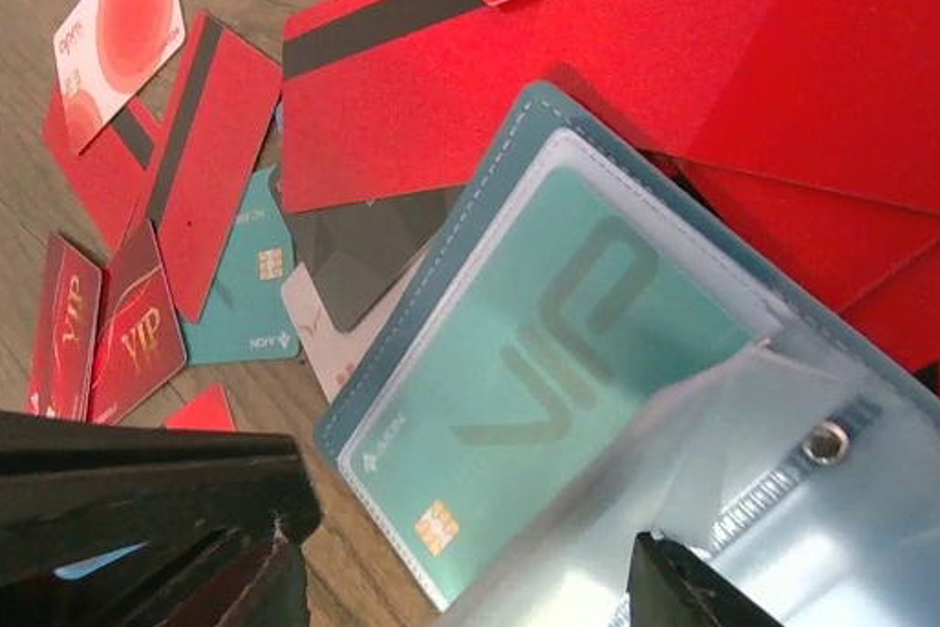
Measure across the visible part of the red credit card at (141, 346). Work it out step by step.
Actual size ≈ 6.2 cm
Edge pixels: (134, 407), (154, 236)
Size in the image = √((154 - 134)² + (407 - 236)²) = 172 px
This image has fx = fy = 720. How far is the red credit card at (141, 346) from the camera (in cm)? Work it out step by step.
Distance = focal length × actual size / size in the image = 720 × 6.2 / 172 = 26.0 cm
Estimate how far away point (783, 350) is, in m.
0.106
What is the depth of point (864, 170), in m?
0.105
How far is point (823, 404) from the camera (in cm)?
10.2
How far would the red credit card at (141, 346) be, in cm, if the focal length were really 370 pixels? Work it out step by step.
Distance = focal length × actual size / size in the image = 370 × 6.2 / 172 = 13.3 cm
